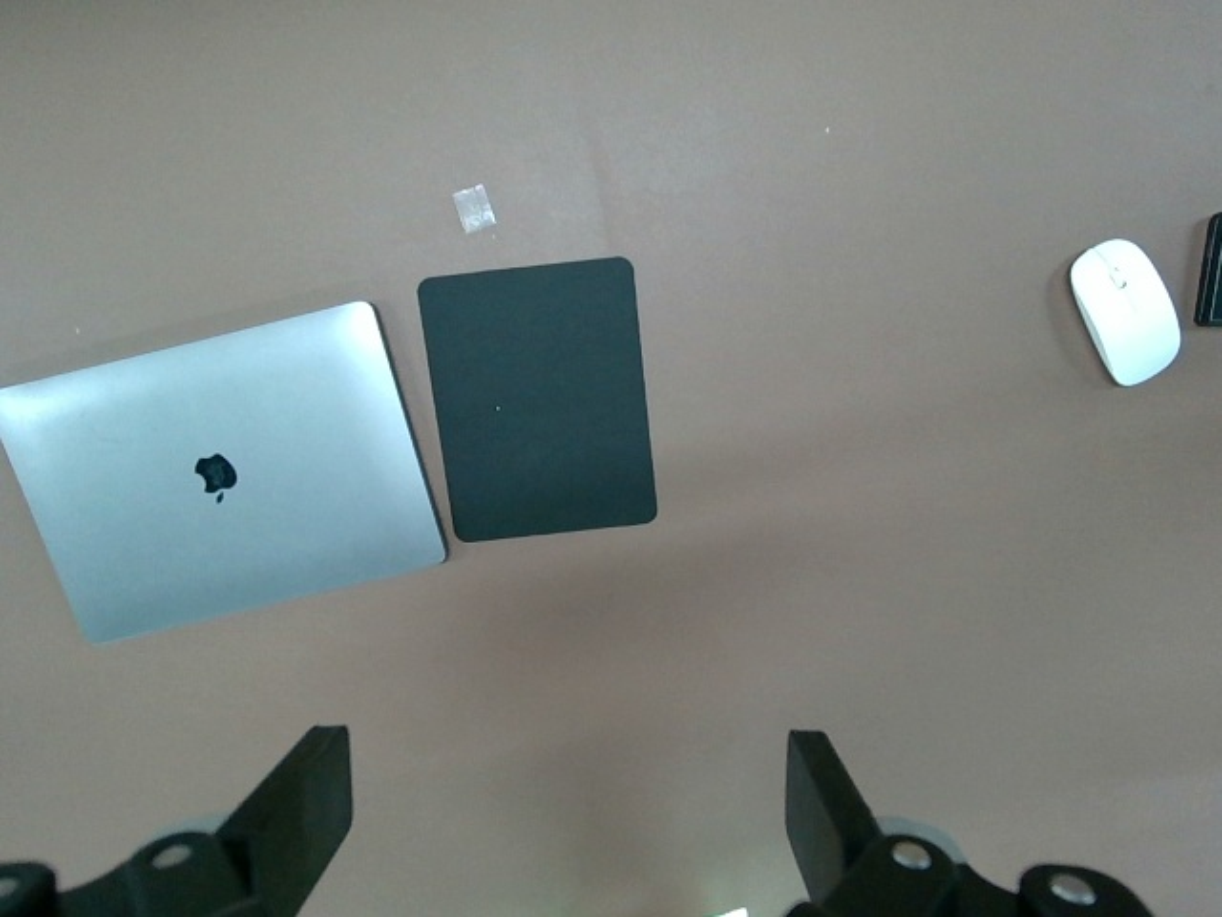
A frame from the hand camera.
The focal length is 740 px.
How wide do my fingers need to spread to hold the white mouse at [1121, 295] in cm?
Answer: 6.0
